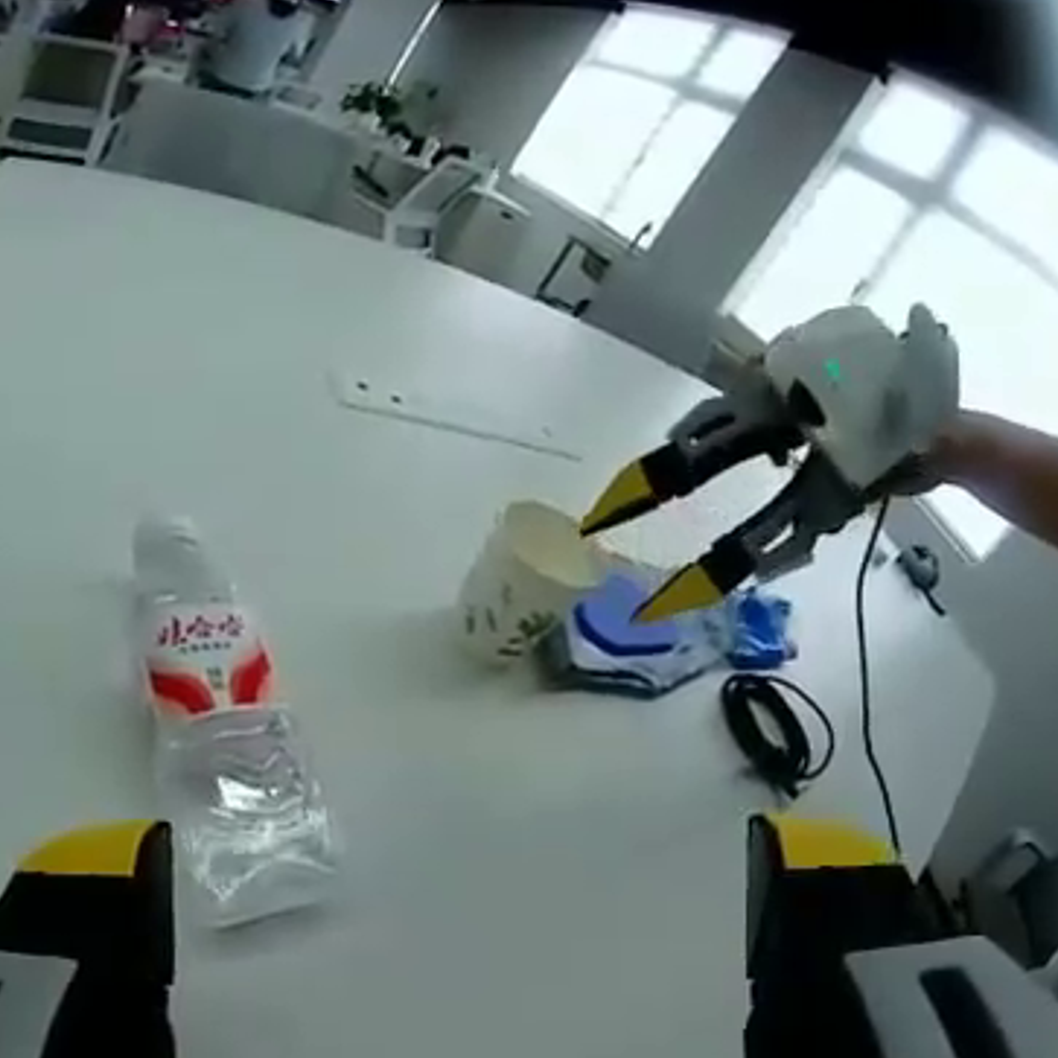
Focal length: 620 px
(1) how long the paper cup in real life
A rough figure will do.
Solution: 9 cm
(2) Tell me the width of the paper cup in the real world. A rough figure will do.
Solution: 5 cm
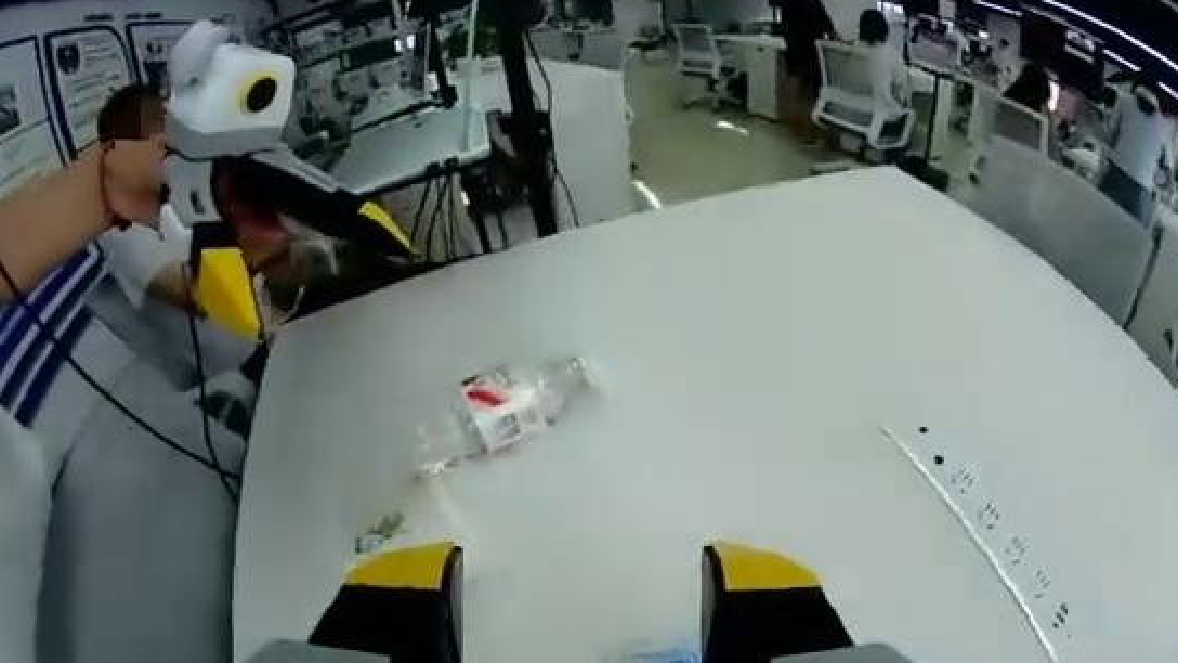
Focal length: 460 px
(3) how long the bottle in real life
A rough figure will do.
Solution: 14 cm
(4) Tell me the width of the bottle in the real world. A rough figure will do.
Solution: 6 cm
